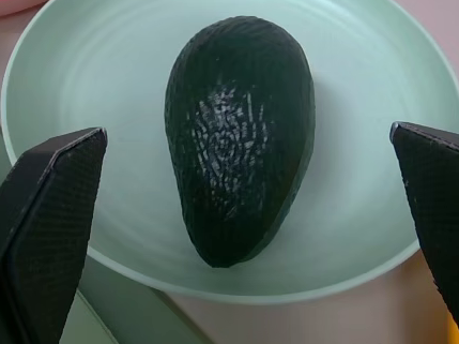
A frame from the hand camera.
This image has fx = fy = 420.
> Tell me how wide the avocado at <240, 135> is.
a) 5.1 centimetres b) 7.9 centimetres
a) 5.1 centimetres
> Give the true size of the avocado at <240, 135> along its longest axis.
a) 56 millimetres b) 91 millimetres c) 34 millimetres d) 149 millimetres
b) 91 millimetres
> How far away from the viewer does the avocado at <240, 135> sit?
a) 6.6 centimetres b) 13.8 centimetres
b) 13.8 centimetres
